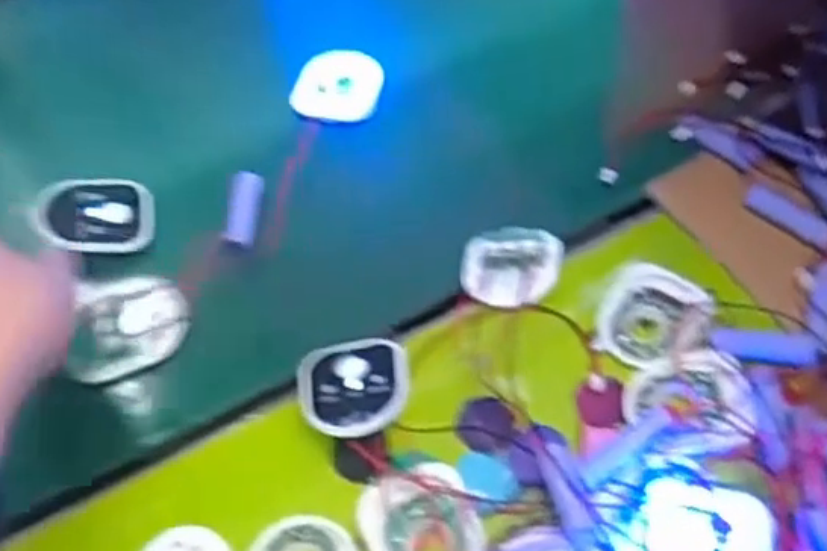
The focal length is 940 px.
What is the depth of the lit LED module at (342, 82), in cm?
58.5
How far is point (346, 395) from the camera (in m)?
0.439
